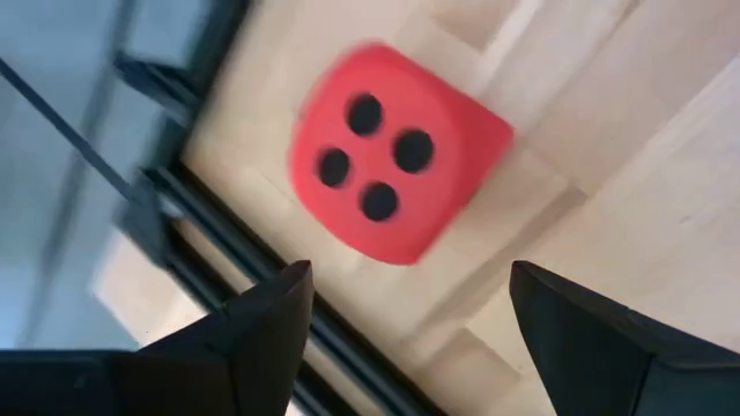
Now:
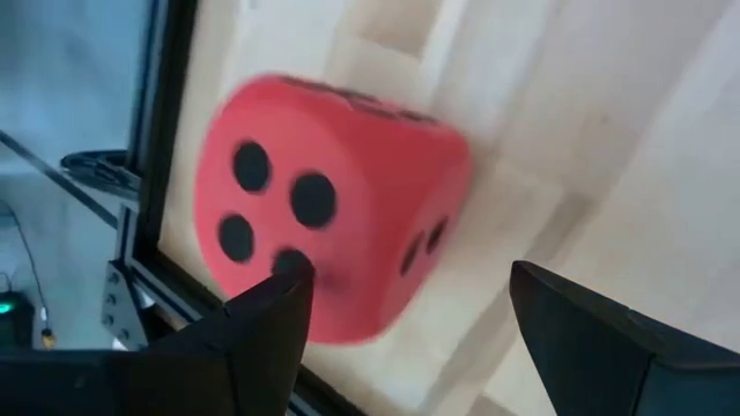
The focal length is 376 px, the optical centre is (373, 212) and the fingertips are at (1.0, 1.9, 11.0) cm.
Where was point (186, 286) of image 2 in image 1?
[214, 203]
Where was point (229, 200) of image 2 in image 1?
[334, 136]
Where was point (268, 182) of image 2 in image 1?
[378, 130]
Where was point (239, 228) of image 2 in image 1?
[339, 160]
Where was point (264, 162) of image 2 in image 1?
[378, 114]
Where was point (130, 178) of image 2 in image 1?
[181, 94]
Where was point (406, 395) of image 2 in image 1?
[403, 320]
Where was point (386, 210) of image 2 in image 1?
[468, 171]
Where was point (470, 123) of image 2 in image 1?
[510, 114]
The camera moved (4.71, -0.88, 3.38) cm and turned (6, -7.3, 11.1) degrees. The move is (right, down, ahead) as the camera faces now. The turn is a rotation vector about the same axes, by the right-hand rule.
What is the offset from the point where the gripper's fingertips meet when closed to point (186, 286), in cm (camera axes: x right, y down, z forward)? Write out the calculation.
Match in image 1: (214, 203)
Lens distortion: small
With the camera's turn undone = (214, 203) rotated by (-6, 7.3, -11.1) degrees = (272, 267)
Disparity in x = 272 − 186 = 86 px
Pixels from centre = 272 − 373 = -101 px
Depth = (focal length × move right − pixels from centre × move ahead) ÷ disparity = (376 × 4.71 − (-101) × 3.38) ÷ 86 = (1770.96 − (-341.38)) ÷ 86 = 2112.34 ÷ 86 = 24.6 cm
Right of the camera = (x − centre x) × depth ÷ focal length = (186 − 373) × 24.6 ÷ 376 = -12.2 cm
Down from the camera = (y − centre y) × depth ÷ focal length = (286 − 212) × 24.6 ÷ 376 = 4.8 cm
From the fingertips = (right, down, depth) − fingertips = (-12.2, 4.8, 24.6) − (1.0, 1.9, 11.0) = (-13.2, 2.9, 13.6) cm
If I closed now, would that point be between the fingertips? no
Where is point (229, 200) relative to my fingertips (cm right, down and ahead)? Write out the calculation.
Match in image 1: (334, 136)
Lens distortion: small
With the camera's turn undone = (334, 136) rotated by (-6, 7.3, -11.1) degrees = (372, 181)
Disparity in x = 372 − 229 = 143 px
Pixels from centre = 372 − 373 = -1 px
Depth = (focal length × move right − pixels from centre × move ahead) ÷ disparity = (376 × 4.71 − (-1) × 3.38) ÷ 143 = (1770.96 − (-3.38)) ÷ 143 = 1774.34 ÷ 143 = 12.4 cm
Right of the camera = (x − centre x) × depth ÷ focal length = (229 − 373) × 12.4 ÷ 376 = -4.7 cm
Down from the camera = (y − centre y) × depth ÷ focal length = (200 − 212) × 12.4 ÷ 376 = -0.4 cm
From the fingertips = (right, down, depth) − fingertips = (-4.7, -0.4, 12.4) − (1.0, 1.9, 11.0) = (-5.7, -2.3, 1.4) cm
If I closed now, would that point be between the fingertips? no
